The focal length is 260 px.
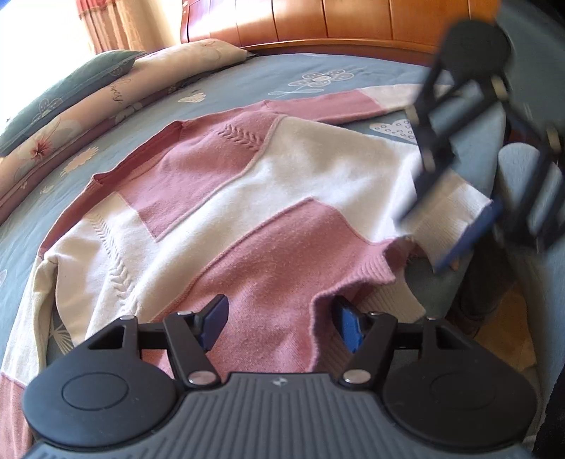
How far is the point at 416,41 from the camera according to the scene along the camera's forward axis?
1.810 feet

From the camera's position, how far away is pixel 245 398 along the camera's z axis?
51mm

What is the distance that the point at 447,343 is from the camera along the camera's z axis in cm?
7.5

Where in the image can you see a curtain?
(116, 24)

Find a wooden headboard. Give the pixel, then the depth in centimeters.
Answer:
[335, 21], 68.2 centimeters

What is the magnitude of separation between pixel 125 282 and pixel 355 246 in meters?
0.211

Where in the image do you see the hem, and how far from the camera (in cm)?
(455,212), 19.9 cm

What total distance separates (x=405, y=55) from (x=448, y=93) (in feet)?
2.518

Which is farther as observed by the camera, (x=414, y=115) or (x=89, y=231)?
(x=89, y=231)

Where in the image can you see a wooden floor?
(508, 317)

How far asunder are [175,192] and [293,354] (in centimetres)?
25.5

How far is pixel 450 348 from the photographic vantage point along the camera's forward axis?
7.3 centimetres

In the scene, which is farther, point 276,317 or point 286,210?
point 286,210

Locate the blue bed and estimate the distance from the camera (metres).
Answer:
(247, 81), 0.671 metres

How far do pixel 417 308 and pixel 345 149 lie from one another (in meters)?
0.195

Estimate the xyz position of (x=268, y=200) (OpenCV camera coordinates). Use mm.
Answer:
(-11, -40, 269)

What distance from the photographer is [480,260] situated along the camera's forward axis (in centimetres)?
32.4

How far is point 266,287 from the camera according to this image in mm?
200

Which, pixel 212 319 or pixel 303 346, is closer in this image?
pixel 212 319

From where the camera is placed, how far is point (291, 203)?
0.258 m

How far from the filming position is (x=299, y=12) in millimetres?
741

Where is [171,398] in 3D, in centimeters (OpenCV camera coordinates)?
(-2.5, 3.7, 4.9)
